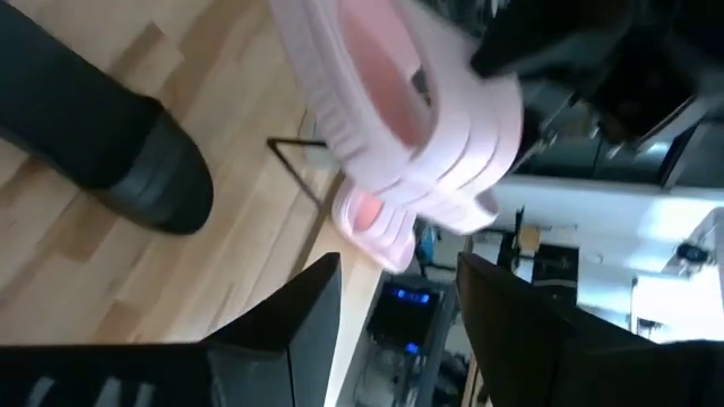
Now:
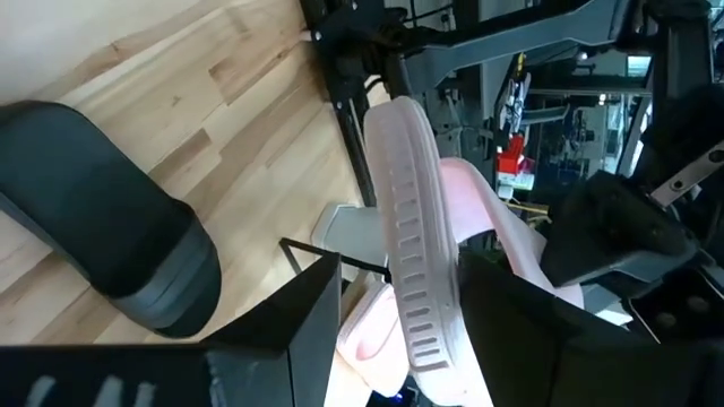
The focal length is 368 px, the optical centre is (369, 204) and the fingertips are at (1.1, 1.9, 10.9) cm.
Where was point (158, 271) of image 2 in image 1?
[137, 161]
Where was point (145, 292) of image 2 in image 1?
[129, 181]
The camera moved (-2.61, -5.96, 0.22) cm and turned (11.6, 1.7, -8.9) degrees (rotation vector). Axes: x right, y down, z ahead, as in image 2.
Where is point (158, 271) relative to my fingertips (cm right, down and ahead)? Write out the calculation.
Match in image 1: (137, 161)
Lens distortion: small
Corrected for the turn = (137, 161) rotated by (-11.6, -1.7, 8.9) degrees = (128, 199)
Parallax in y = 199 - 271 = -72 px
Pixels from centre = 199 - 204 = -5 px
Depth = (focal length * move down - pixels from centre * move ahead) / parallax = (368 * (-5.96) - (-5) * 0.22) / (-72) = (-2193.28 - (-1.1)) / (-72) = -2192.18 / (-72) = 30.4 cm
Right of the camera: about -17.6 cm
Down from the camera: about 5.6 cm
Offset = (right, down, depth) - fingertips = (-17.6, 5.6, 30.4) - (1.1, 1.9, 10.9) = (-18.7, 3.7, 19.5) cm
Between the fingers? no
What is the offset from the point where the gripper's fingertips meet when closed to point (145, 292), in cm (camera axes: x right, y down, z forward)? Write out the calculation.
Match in image 1: (129, 181)
Lens distortion: small
Corrected for the turn = (129, 181) rotated by (-11.6, -1.7, 8.9) degrees = (115, 217)
Parallax in y = 217 - 292 = -75 px
Pixels from centre = 217 - 204 = 13 px
Depth = (focal length * move down - pixels from centre * move ahead) / parallax = (368 * (-5.96) - 13 * 0.22) / (-75) = (-2193.28 - 2.86) / (-75) = -2196.14 / (-75) = 29.3 cm
Right of the camera: about -18.1 cm
Down from the camera: about 7.0 cm
Offset = (right, down, depth) - fingertips = (-18.1, 7.0, 29.3) - (1.1, 1.9, 10.9) = (-19.2, 5.1, 18.4) cm
Between the fingers? no
